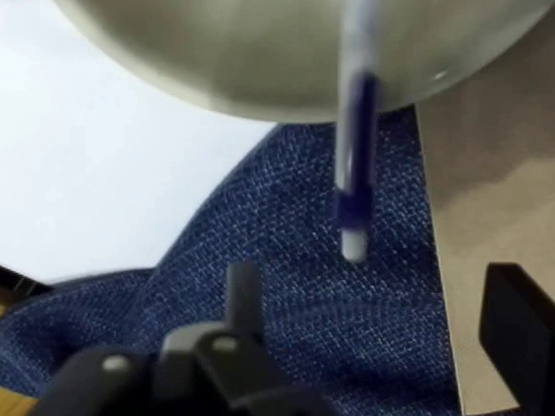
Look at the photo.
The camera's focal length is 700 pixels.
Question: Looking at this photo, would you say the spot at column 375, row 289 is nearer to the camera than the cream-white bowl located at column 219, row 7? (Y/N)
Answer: N

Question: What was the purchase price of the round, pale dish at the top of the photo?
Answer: The photo does not show what the dish cost, so its price cannot be determined.

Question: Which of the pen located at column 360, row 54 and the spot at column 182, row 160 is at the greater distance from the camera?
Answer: The spot at column 182, row 160

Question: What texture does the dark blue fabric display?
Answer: The dark blue fabric displays a woven, denim-like texture with fine lighter flecks.

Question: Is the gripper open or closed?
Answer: The gripper appears to be open, as there is a wide gap between its dark parts at the bottom and right of the photo.

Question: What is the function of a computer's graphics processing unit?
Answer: A graphics processing unit performs many calculations in parallel, chiefly to render images and video.

